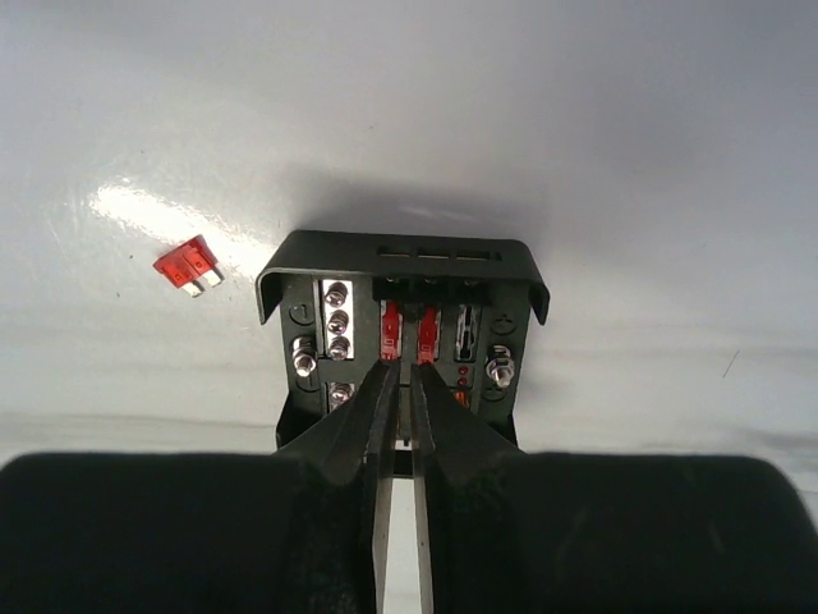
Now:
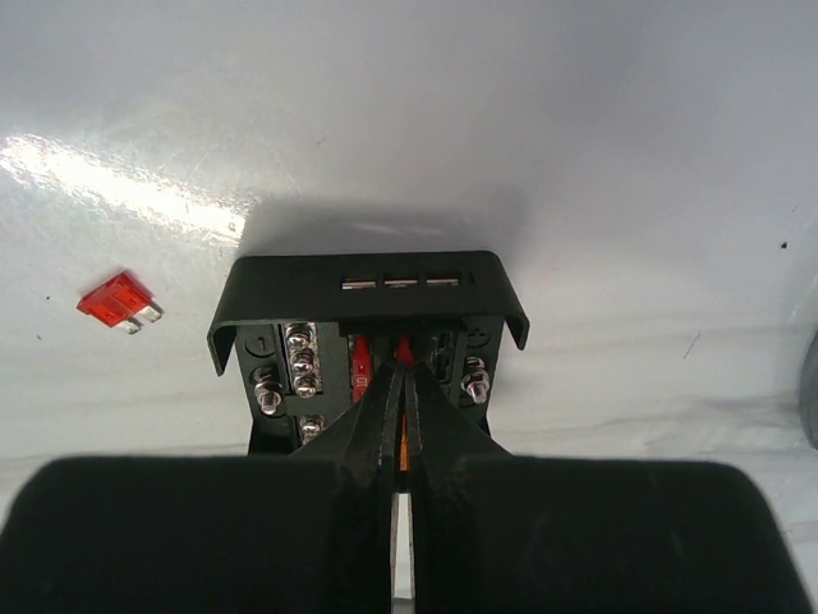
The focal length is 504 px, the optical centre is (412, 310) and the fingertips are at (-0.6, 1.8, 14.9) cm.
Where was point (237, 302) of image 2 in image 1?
[287, 256]
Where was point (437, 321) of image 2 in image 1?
[465, 292]
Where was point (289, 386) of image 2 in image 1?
[323, 350]
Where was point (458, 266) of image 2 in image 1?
[486, 247]
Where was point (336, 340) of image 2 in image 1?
[369, 303]
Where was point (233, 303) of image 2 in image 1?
[282, 256]
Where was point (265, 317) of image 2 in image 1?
[308, 268]
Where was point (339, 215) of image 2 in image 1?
[384, 195]
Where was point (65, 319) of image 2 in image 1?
[142, 278]
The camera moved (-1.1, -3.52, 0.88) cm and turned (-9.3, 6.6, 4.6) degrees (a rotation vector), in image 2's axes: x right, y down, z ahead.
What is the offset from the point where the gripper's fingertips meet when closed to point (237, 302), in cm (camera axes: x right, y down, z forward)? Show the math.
In image 1: (287, 256)
Lens distortion: small
Corrected for the turn = (287, 256) rotated by (9.3, -6.6, -4.6) degrees = (211, 181)
Disparity in y = 181 - 302 = -121 px
Pixels from centre = 181 - 310 = -129 px
Depth = (focal length * move down - pixels from centre * move ahead) / disparity = (504 * (-3.52) - (-129) * 0.88) / (-121) = (-1774.08 - (-113.52)) / (-121) = -1660.56 / (-121) = 13.7 cm
Right of the camera = (x - centre x) * depth / focal length = (237 - 412) * 13.7 / 504 = -4.8 cm
Down from the camera = (y - centre y) * depth / focal length = (302 - 310) * 13.7 / 504 = -0.2 cm
Offset = (right, down, depth) - fingertips = (-4.8, -0.2, 13.7) - (-0.6, 1.8, 14.9) = (-4.2, -2.0, -1.2) cm
Between the fingers? no
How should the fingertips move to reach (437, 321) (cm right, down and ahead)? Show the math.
In image 1: (465, 292)
Lens distortion: small
Corrected for the turn = (465, 292) rotated by (9.3, -6.6, -4.6) degrees = (402, 207)
Disparity in y = 207 - 321 = -114 px
Pixels from centre = 207 - 310 = -103 px
Depth = (focal length * move down - pixels from centre * move ahead) / disparity = (504 * (-3.52) - (-103) * 0.88) / (-114) = (-1774.08 - (-90.64)) / (-114) = -1683.44 / (-114) = 14.8 cm
Right of the camera = (x - centre x) * depth / focal length = (437 - 412) * 14.8 / 504 = 0.7 cm
Down from the camera = (y - centre y) * depth / focal length = (321 - 310) * 14.8 / 504 = 0.3 cm
Offset = (right, down, depth) - fingertips = (0.7, 0.3, 14.8) - (-0.6, 1.8, 14.9) = (1.3, -1.5, -0.1) cm
Between the fingers? maybe
